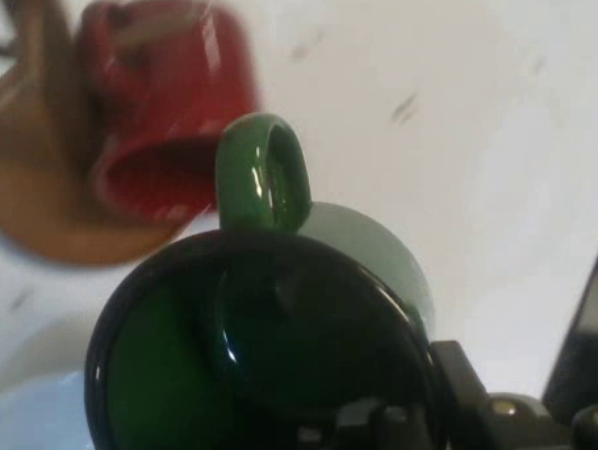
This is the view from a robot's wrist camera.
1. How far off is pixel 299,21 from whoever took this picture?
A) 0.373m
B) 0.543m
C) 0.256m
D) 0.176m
B
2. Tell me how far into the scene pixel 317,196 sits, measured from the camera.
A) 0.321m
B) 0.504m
B
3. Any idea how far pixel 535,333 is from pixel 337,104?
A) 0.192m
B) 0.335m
A
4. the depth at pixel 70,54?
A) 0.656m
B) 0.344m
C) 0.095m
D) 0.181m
B
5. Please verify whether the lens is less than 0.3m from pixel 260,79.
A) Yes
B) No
B
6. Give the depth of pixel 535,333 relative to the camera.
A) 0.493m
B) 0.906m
A
